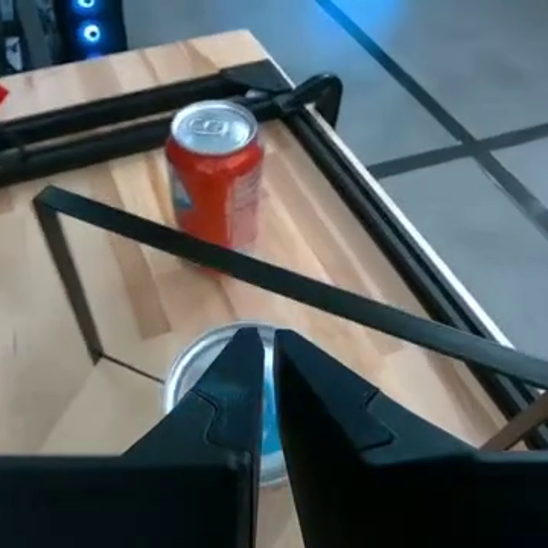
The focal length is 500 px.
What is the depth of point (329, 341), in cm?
36.3
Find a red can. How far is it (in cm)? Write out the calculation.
Position in the image: (213, 151)
Opposite edges: (169, 175), (259, 175)
Span in the image = 259 - 169 = 90 px
Real span ≈ 5.9 cm
Distance = focal length × real span / span in the image = 500 × 5.9 / 90 = 32.8 cm
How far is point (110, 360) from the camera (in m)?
0.30
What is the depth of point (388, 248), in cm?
40.7
